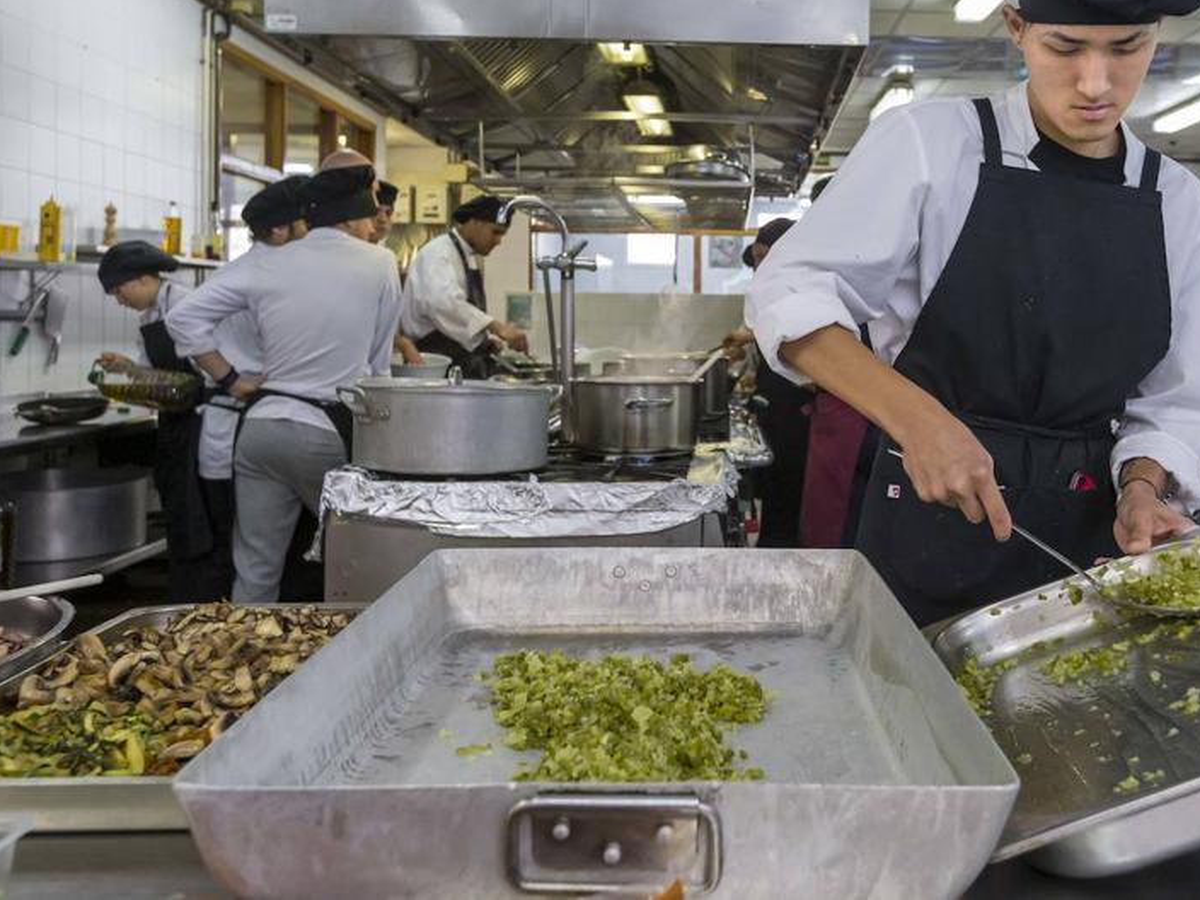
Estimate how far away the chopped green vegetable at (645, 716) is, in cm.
99.4
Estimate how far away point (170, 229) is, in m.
5.289
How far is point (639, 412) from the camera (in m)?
2.619
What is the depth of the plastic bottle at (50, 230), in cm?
439.8
